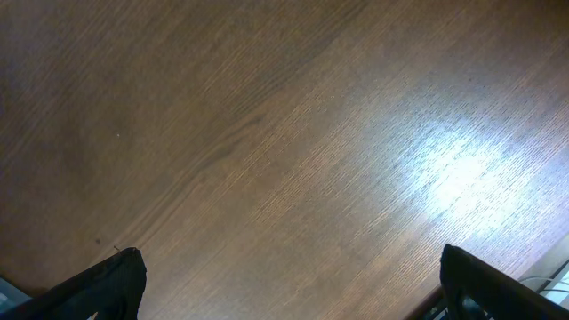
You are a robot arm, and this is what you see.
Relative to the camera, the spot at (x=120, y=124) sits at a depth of 32.4 cm.
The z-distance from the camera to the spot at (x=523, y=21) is 32.1 cm.
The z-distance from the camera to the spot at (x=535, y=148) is 34.2 cm.
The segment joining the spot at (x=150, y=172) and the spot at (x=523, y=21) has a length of 45.5 cm.
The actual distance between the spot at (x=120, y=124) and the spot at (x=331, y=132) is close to 24.0 cm.
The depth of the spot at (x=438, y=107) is 33.2 cm.
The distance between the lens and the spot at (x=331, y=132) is 33.3 cm.
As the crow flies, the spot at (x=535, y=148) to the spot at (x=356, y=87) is 23.0 cm.
